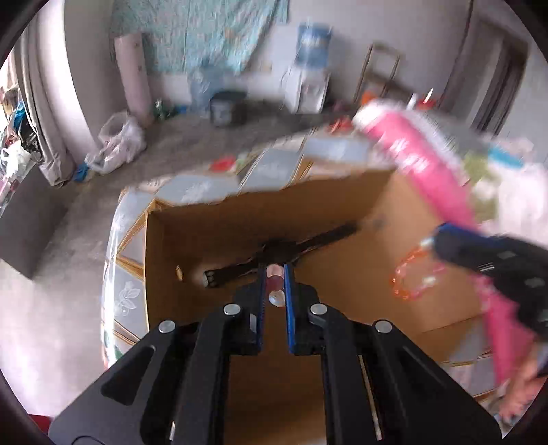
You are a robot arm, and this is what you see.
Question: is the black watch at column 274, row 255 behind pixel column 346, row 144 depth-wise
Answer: no

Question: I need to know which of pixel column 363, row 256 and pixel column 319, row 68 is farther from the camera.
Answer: pixel column 319, row 68

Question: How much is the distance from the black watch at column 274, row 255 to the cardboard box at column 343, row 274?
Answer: approximately 4.3 inches

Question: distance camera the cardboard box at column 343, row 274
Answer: approximately 11.8 inches

